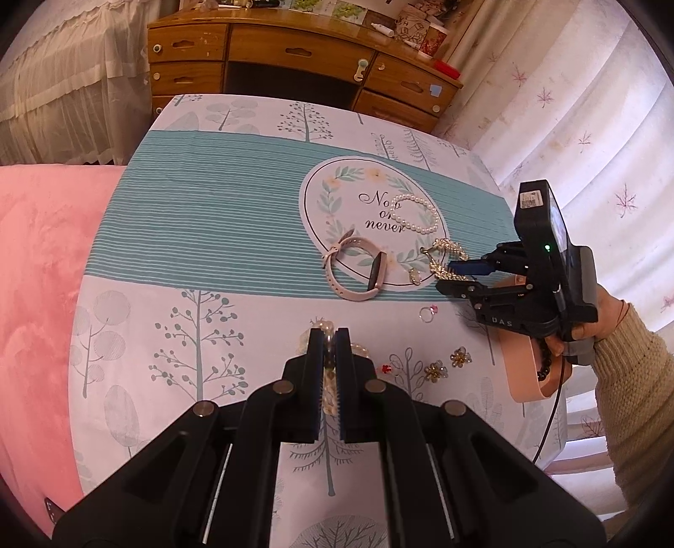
More than 580 millimetres between the camera and the point at 196,153? Reply YES or NO. -> NO
Give an estimate of the distance between the point at 218,264 and the point at 165,354. -> 96 millimetres
Along the viewing direction, how far away is the point at 334,272? -> 253 millimetres
If I'm looking through this camera, how far away is the point at 481,315? -> 206 millimetres
Could you check which is nearer to the camera, the point at 218,264 or the point at 165,354? -> the point at 165,354
What's the depth to the point at 261,348? -> 201 millimetres
Along the viewing direction, how far away is the point at 120,312? -> 172 millimetres
